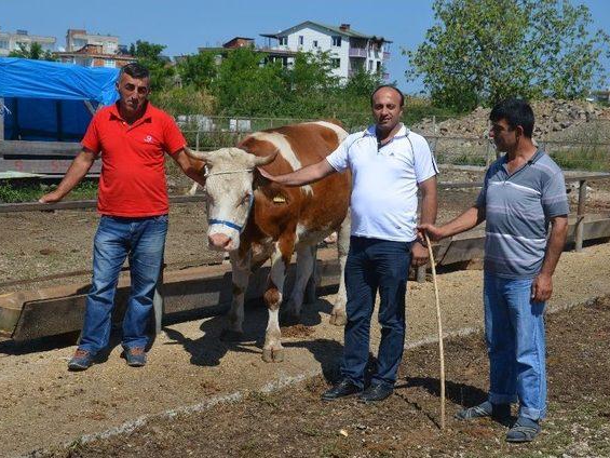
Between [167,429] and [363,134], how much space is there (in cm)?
227

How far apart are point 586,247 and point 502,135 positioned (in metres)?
8.55

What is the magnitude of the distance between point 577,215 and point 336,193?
6304mm

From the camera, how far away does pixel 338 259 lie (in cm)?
900

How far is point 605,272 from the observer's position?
36.7ft

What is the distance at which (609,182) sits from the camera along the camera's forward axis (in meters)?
26.4

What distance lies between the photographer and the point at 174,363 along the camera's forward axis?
644 cm

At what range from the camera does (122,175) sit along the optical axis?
5.94 m

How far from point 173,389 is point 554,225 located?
268 cm

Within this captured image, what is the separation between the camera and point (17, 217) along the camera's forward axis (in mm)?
14530

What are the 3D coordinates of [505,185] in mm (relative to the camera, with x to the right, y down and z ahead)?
(1196, -260, 5231)

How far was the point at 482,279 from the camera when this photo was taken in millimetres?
10384

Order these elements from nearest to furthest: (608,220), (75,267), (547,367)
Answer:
(547,367)
(75,267)
(608,220)

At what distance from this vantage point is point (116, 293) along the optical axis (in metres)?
6.78

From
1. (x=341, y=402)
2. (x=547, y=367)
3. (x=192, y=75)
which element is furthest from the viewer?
(x=192, y=75)

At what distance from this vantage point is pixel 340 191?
7.90m

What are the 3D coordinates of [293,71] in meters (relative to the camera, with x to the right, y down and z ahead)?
(-0.95, -12.57, 70.32)

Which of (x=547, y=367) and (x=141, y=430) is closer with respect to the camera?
(x=141, y=430)

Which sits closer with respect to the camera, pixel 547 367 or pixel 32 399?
pixel 32 399

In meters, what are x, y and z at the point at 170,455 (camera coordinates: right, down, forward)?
(-0.74, 1.25, 4.85)

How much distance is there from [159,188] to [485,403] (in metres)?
2.63

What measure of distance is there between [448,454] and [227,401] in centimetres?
150

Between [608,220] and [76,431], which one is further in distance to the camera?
[608,220]
